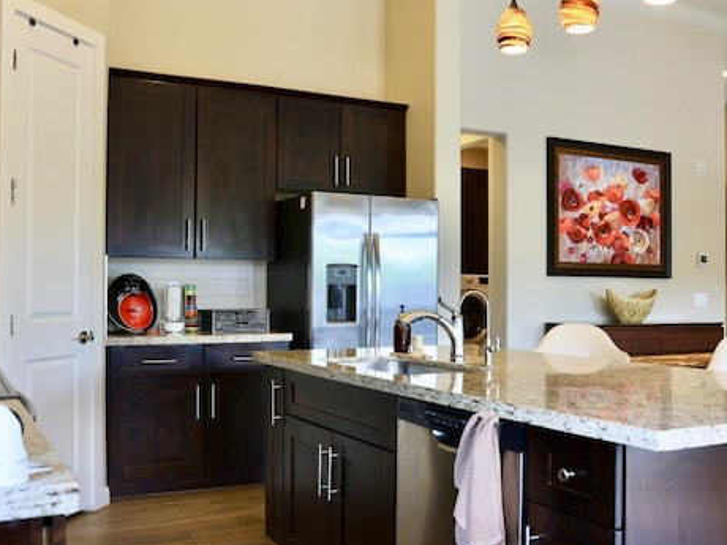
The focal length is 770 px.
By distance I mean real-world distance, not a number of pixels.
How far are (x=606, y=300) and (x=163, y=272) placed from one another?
12.2ft

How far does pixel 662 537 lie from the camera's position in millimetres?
1611

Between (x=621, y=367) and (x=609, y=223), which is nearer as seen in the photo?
(x=621, y=367)

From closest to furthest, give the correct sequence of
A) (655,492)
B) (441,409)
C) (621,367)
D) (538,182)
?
(655,492), (441,409), (621,367), (538,182)

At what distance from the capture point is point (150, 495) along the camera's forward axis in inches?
168

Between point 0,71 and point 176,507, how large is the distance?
232cm

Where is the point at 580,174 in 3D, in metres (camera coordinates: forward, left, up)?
(6.45, -1.81, 0.82)

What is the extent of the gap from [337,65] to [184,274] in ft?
6.06

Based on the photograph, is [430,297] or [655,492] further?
[430,297]

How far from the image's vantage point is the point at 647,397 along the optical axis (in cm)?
194

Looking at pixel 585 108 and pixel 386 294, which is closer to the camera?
pixel 386 294

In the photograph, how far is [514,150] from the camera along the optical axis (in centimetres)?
611

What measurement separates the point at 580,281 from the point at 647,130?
158cm

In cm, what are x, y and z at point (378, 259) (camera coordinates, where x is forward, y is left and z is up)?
(472, -9, 8)

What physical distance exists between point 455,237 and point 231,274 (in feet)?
4.96

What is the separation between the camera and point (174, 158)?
4.59 m

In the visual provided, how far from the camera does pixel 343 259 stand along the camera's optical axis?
15.2ft

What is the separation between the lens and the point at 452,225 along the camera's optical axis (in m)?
5.16

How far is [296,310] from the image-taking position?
15.5 feet

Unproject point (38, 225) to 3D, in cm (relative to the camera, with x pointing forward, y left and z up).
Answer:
(373, 157, 23)

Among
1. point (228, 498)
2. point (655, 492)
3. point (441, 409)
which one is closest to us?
point (655, 492)

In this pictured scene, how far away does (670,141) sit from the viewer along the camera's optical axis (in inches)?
277

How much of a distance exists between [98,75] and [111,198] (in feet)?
2.30
